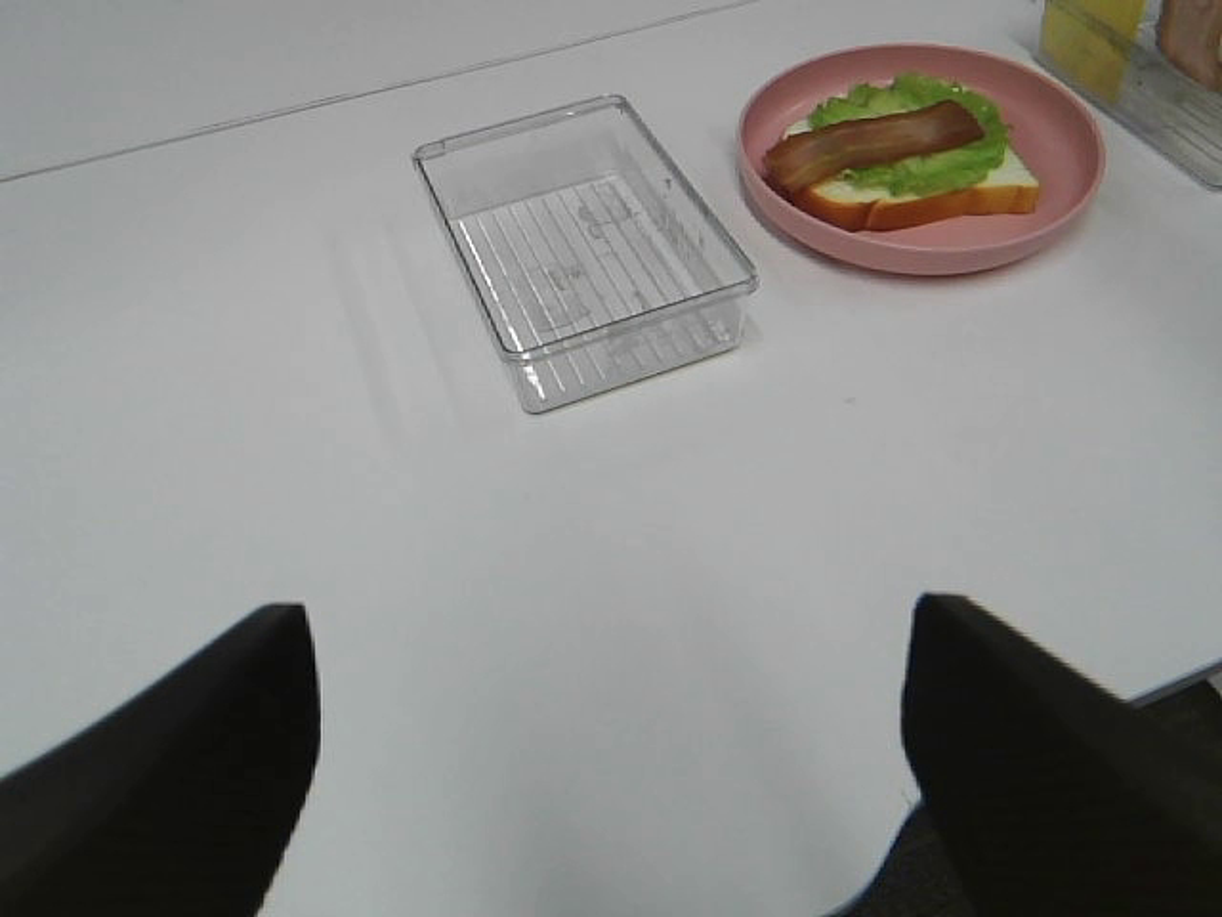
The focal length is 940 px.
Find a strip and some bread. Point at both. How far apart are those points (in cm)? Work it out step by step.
Strip: at (804, 161), depth ~ 55.1 cm
Bread: at (1007, 190), depth ~ 53.9 cm
Difference in the image plane ~ 11.4 cm
Depth difference = 55.1 - 53.9 = 1.2 cm
Straight-line distance = sqrt(difference in the image plane**2 + depth difference**2) = sqrt(11.4**2 + 1.2**2) = 11.5 cm
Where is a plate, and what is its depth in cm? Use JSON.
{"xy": [1054, 134], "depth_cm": 57.5}
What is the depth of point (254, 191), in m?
0.612
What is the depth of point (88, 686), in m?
0.391
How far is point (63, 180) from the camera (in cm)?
63.1
